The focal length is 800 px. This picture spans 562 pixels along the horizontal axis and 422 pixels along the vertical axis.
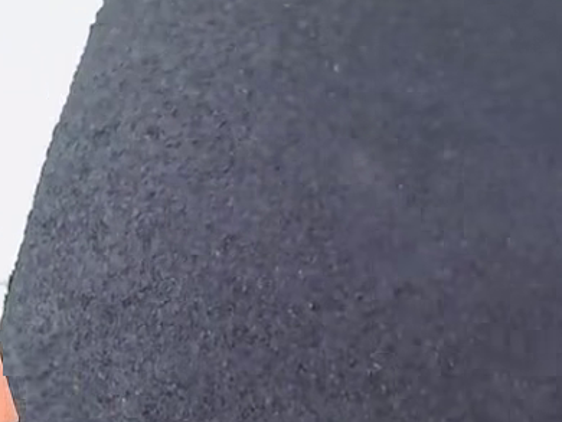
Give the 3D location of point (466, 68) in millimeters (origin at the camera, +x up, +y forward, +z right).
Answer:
(59, 318, 76)

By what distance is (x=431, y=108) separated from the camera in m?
0.306

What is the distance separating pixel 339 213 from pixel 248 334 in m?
0.055

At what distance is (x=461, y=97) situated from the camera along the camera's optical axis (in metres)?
0.308

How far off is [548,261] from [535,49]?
0.354 feet

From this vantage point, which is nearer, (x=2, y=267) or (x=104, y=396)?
(x=104, y=396)

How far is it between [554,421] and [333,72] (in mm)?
166

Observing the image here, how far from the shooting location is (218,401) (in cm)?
24.3

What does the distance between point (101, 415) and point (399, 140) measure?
14.8 cm

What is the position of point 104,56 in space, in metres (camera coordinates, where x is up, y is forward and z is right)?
(0.068, 0.340, -0.079)

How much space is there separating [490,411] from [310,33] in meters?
0.180

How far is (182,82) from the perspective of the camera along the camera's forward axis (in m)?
0.325

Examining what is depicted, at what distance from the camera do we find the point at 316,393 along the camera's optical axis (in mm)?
242

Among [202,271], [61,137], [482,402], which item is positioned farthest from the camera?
[61,137]

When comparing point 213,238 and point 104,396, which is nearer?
point 104,396

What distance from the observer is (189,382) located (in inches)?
9.76

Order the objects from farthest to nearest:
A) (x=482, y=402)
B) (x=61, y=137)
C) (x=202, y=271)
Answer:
(x=61, y=137), (x=202, y=271), (x=482, y=402)

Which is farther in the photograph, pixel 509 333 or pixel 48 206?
pixel 48 206

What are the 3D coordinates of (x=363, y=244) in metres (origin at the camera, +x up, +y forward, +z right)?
(-0.011, 0.272, 0.028)

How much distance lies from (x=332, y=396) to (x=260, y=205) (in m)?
0.078

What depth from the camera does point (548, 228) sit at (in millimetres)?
270

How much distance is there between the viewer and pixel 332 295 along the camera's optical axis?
262 millimetres

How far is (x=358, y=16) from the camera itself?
34.1 cm
